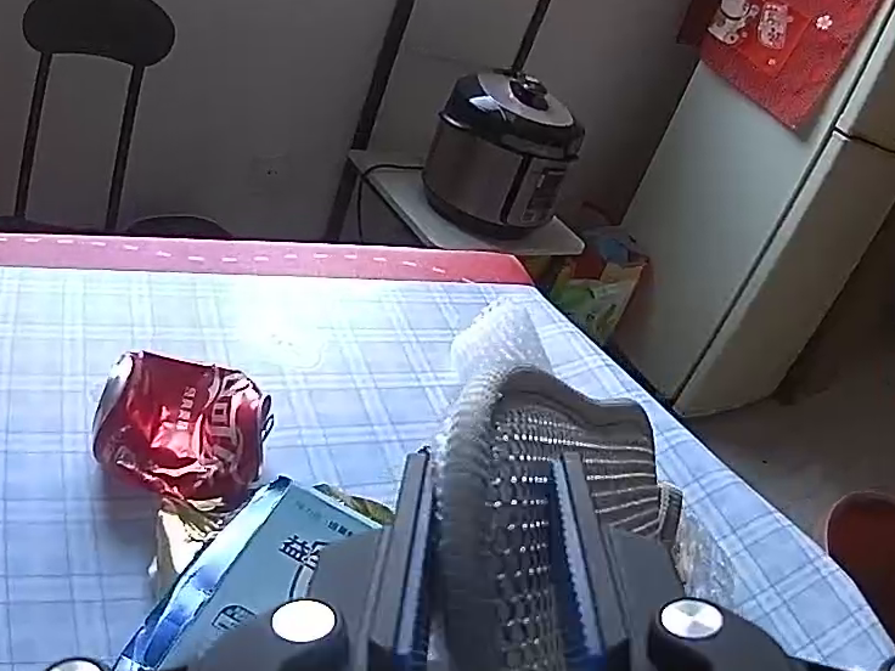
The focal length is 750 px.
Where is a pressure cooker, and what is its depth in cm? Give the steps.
Position in the image: (506, 145)
Edges: (468, 229), (532, 78)
Span in the image = √((532 - 468)² + (229 - 78)²) = 164 px
Physical span ≈ 31.4 cm
Depth = focal length × physical span / span in the image = 750 × 31.4 / 164 = 143.6 cm
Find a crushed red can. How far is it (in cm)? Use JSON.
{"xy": [183, 430], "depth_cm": 40.0}
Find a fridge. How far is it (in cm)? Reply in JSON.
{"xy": [749, 216], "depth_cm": 170.0}
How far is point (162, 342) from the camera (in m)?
0.49
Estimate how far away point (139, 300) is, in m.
0.51
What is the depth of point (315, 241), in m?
1.70
